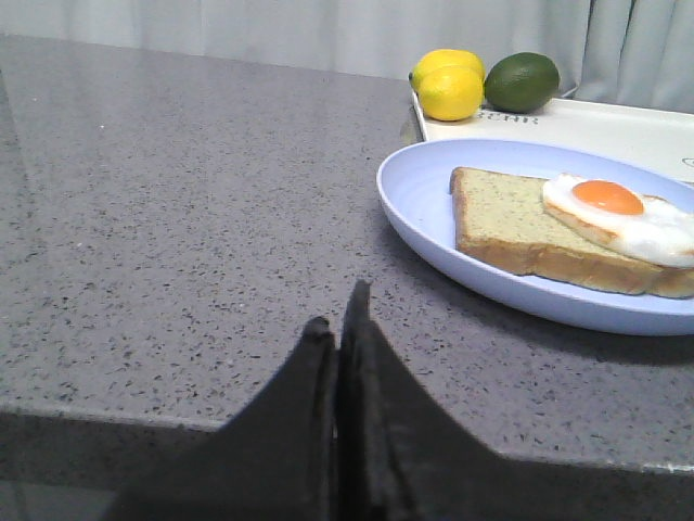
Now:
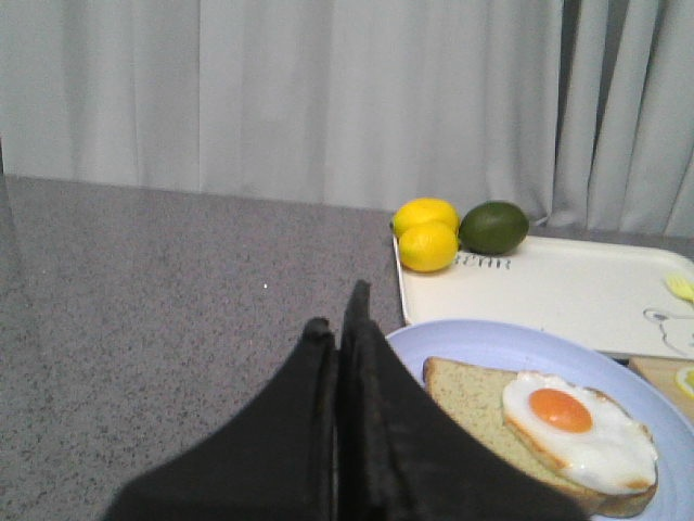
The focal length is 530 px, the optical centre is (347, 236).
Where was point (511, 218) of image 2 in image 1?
[542, 69]
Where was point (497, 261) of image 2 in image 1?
[523, 118]
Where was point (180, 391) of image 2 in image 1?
[186, 191]
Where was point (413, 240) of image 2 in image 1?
[437, 80]
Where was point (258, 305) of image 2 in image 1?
[268, 137]
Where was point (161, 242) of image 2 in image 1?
[161, 88]
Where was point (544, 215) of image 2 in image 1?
[573, 86]
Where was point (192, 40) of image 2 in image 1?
out of view
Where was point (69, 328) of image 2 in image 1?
[63, 141]
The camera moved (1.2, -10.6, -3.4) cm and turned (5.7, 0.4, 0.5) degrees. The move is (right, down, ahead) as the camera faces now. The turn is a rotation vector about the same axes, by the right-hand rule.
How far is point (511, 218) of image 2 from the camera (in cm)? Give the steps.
Match in image 1: (542, 69)
Lens distortion: small
Corrected for the turn = (542, 69) rotated by (-5.7, -0.4, -0.5) degrees = (532, 124)
Disparity in y = 124 - 218 = -94 px
Pixels from centre = 124 - 236 = -112 px
Depth = (focal length * move down - pixels from centre * move ahead) / disparity = (530 * (-10.6) - (-112) * (-3.4)) / (-94) = (-5618 - 380.8) / (-94) = -5998.8 / (-94) = 63.8 cm
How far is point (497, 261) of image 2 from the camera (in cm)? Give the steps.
Match in image 1: (523, 118)
Lens distortion: small
Corrected for the turn = (523, 118) rotated by (-5.7, -0.4, -0.5) degrees = (515, 171)
Disparity in y = 171 - 261 = -90 px
Pixels from centre = 171 - 236 = -65 px
Depth = (focal length * move down - pixels from centre * move ahead) / disparity = (530 * (-10.6) - (-65) * (-3.4)) / (-90) = (-5618 - 221) / (-90) = -5839 / (-90) = 64.9 cm
